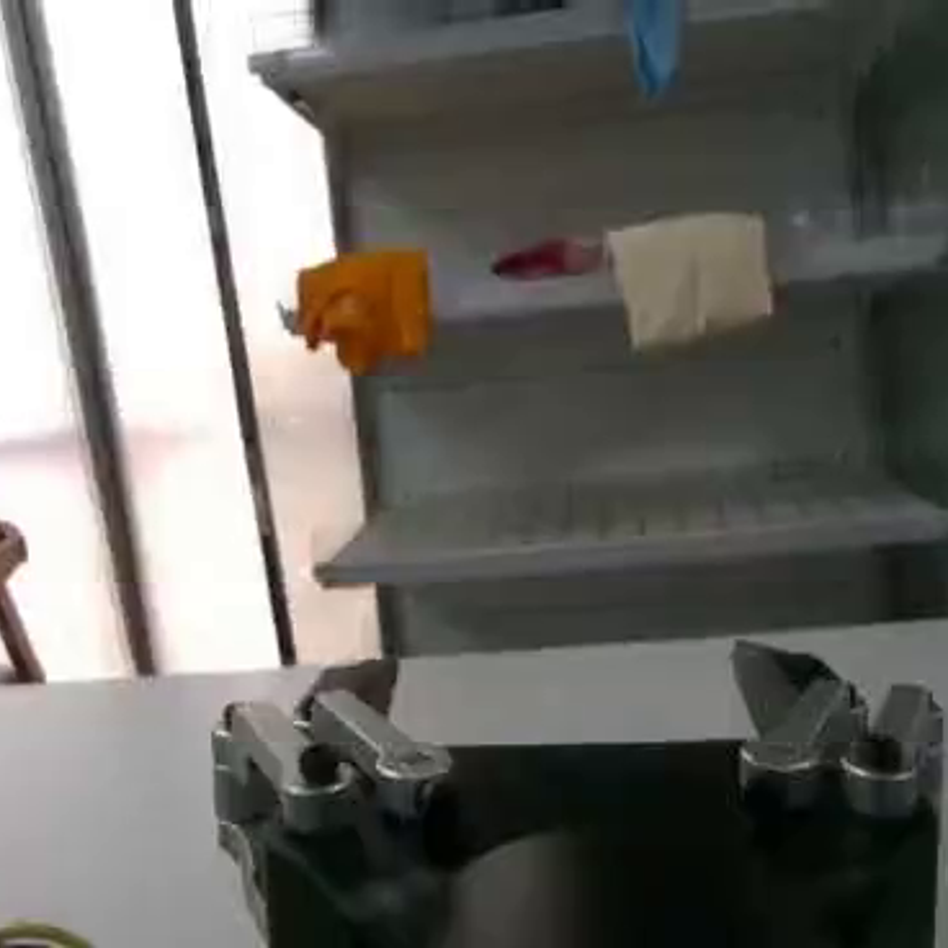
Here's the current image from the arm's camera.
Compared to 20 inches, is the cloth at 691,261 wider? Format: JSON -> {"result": false}
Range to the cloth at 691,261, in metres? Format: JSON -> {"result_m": 1.130}
